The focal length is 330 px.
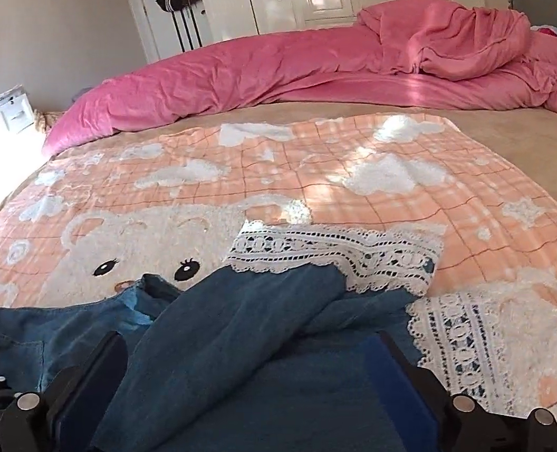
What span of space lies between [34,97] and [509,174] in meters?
2.526

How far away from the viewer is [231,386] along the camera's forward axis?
0.186 meters

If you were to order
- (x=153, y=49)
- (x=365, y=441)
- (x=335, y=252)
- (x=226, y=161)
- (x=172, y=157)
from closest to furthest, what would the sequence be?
(x=365, y=441), (x=335, y=252), (x=226, y=161), (x=172, y=157), (x=153, y=49)

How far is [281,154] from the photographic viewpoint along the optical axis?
1.632 ft

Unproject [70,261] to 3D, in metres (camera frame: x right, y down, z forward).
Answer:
(-0.277, 0.043, 0.368)

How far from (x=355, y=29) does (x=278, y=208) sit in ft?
2.491

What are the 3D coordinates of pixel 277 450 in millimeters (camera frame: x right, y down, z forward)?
(3, 128, 154)

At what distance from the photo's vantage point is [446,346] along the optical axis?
7.28 inches

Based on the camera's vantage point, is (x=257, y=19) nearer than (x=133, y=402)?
No

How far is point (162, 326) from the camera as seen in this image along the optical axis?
21.4 cm

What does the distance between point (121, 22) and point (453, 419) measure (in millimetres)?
3675

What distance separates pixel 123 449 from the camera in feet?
0.519

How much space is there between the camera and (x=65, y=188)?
59.1 centimetres

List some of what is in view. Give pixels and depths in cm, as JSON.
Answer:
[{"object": "peach bear-print blanket", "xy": [350, 168], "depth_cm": 44.5}, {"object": "pink duvet", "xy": [297, 68], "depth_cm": 78.1}]

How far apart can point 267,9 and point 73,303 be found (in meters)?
2.707

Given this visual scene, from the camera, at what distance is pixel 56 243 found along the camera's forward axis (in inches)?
16.30

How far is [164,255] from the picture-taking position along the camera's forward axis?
0.349 metres

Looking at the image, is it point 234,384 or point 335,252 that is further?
point 335,252
